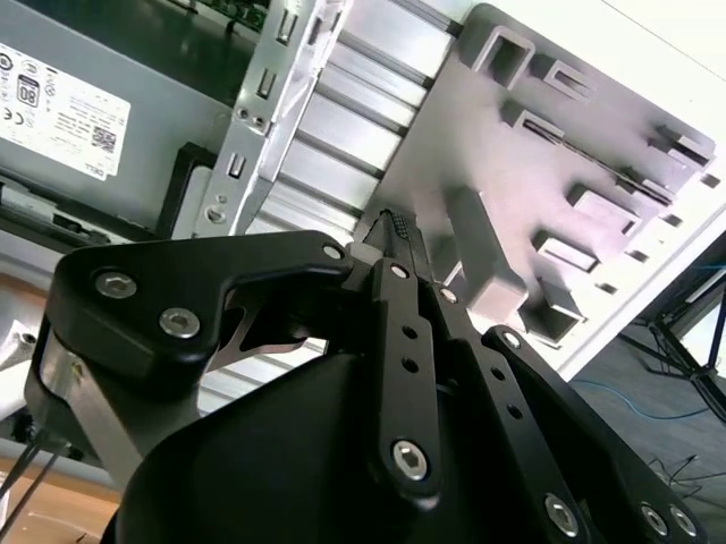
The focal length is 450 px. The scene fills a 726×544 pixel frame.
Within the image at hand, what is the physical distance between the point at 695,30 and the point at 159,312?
0.389 metres

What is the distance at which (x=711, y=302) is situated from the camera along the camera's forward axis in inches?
48.65

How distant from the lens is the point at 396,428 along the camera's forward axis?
6.9 cm

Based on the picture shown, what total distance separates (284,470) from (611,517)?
0.205ft

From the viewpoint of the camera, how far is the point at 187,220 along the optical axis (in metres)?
0.210

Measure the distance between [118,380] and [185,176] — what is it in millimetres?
145

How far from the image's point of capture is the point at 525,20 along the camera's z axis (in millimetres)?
305

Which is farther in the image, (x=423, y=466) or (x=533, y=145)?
(x=533, y=145)

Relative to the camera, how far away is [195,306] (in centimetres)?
8.0

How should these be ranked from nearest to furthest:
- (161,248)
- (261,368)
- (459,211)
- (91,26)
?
(161,248)
(91,26)
(459,211)
(261,368)

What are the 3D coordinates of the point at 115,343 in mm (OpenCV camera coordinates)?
(-39, 12, 70)

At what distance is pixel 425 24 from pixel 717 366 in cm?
157.8

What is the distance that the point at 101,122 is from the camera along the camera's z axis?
20.0 centimetres

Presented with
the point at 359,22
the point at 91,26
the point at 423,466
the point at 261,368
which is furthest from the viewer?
the point at 261,368

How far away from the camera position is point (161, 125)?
7.84 inches

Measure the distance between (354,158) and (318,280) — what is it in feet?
0.888

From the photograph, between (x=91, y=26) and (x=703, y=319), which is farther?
(x=703, y=319)

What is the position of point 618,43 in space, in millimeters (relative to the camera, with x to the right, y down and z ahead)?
(180, -158, 311)

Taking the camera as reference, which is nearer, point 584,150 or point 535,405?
point 535,405

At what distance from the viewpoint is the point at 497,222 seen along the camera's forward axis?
1.251 feet

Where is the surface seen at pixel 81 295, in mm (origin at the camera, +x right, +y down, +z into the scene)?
(-45, 4, 71)

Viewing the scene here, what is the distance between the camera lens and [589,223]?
378 millimetres

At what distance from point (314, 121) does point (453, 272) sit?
162mm
